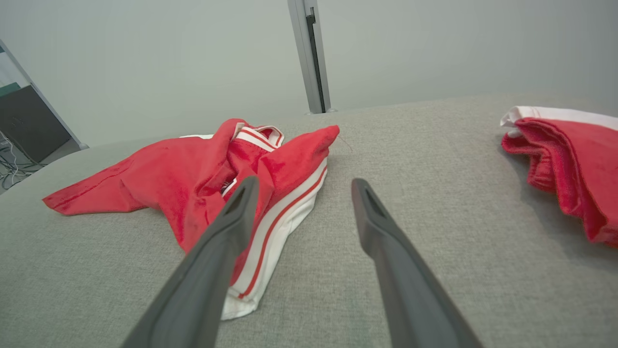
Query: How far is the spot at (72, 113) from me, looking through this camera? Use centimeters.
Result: 85 cm
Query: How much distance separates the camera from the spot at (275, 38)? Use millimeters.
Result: 602 mm
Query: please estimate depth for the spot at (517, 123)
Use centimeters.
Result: 21 cm
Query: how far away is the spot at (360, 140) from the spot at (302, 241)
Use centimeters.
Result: 16 cm
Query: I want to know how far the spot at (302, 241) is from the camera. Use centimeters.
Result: 19 cm
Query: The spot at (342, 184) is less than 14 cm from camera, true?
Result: no
